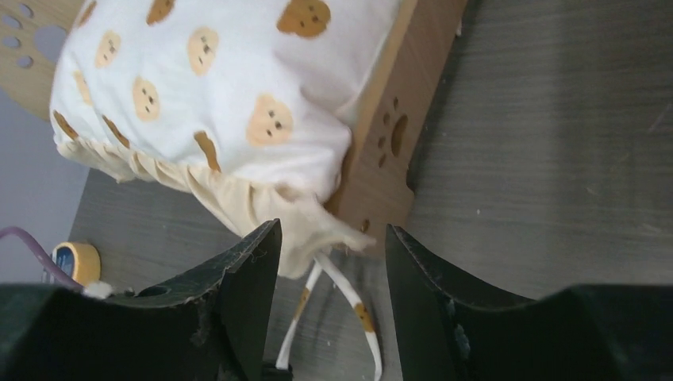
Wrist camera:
Relative to the gripper, the cream bear-print ruffled cushion at <206, 91> is on the left.
The distance from the camera to the cream bear-print ruffled cushion at <206, 91> is 25.4 cm.
